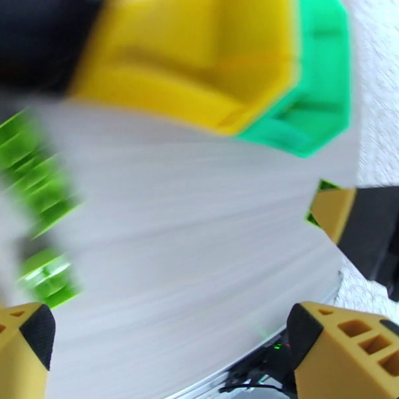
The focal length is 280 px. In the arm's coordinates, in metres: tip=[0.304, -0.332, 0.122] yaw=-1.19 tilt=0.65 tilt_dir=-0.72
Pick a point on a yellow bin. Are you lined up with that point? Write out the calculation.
Yellow bin: pixel (193, 59)
Going straight down, the gripper lands at: (73, 237)
Offset right in the picture ≈ 0.093 m
Offset up in the picture ≈ 0.128 m
Picture right, in the arm's axes = (cos(yaw), sin(yaw)) = (cos(-1.19), sin(-1.19)) = (0.372, -0.928)
Picture up, in the arm's axes = (-sin(yaw), cos(yaw)) = (0.928, 0.372)
Move = offset right * picture right + offset up * picture up = 0.093 * (0.372, -0.928) + 0.128 * (0.928, 0.372) = (0.153, -0.039) m
Goal = tip + move = (0.304, -0.332) + (0.153, -0.039) = (0.457, -0.371) m
Length of the move = sqrt(0.153^2 + (-0.039)^2) = 0.158 m
Lined up (within 0.02 m)? 0.158 >= 0.02, so no
